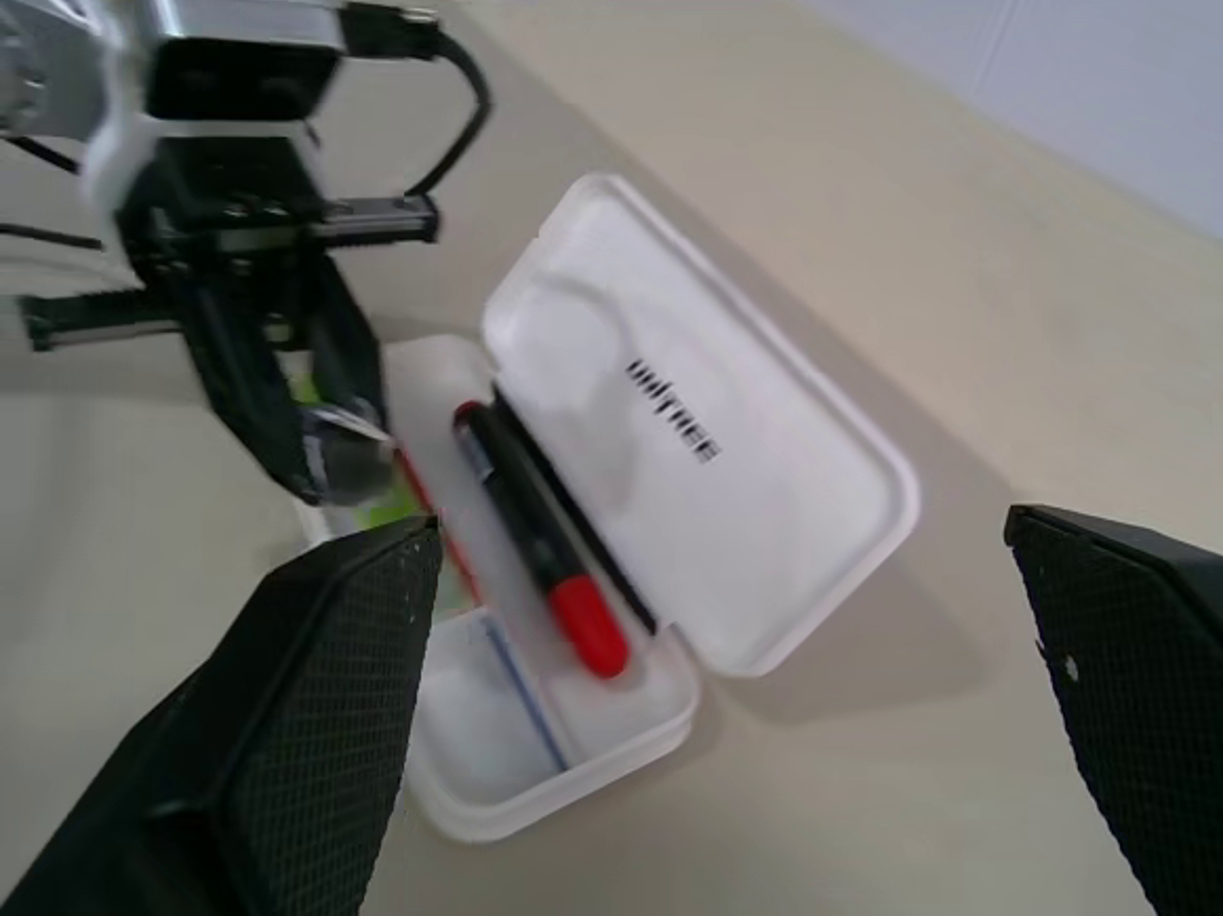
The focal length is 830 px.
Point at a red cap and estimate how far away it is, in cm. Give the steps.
Pixel: (577, 605)
Endpoints: (564, 581), (616, 675)
Apparent size = √((616 - 564)² + (675 - 581)²) = 107 px
Actual size ≈ 3.5 cm
Depth = focal length · actual size / apparent size = 830 · 3.5 / 107 = 27.1 cm
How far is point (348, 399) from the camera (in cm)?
21.8
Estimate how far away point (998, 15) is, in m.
0.70
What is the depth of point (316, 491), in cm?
19.7
